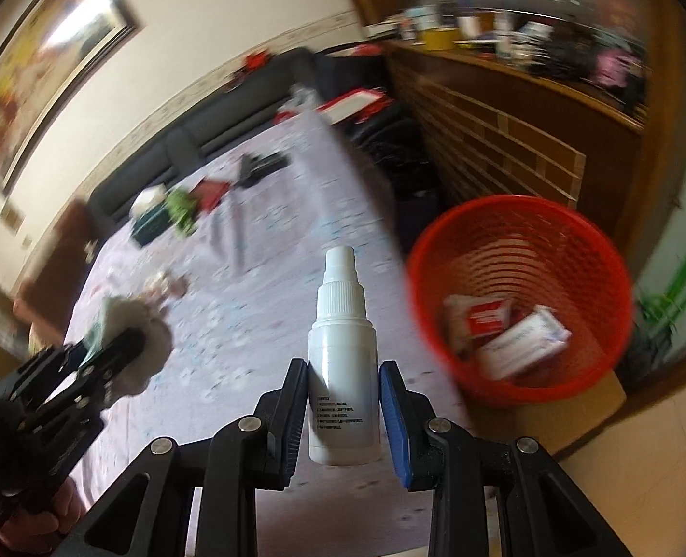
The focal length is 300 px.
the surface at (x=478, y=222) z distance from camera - 28 cm.
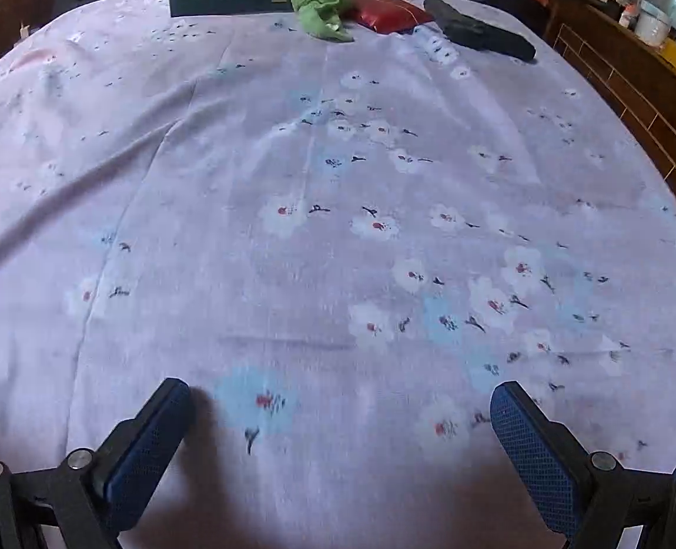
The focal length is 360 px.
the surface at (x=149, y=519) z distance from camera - 9 cm.
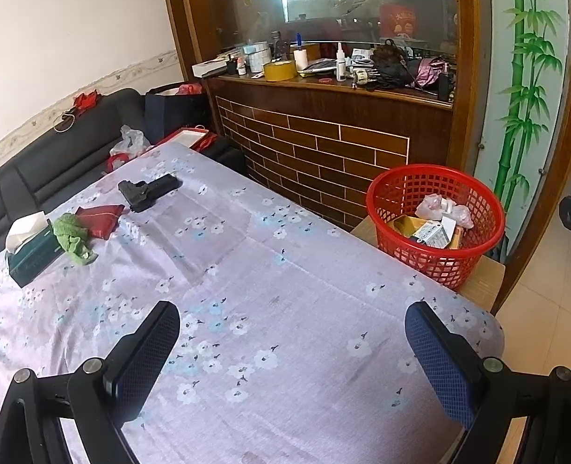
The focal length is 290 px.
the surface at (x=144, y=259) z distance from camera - 41 cm.
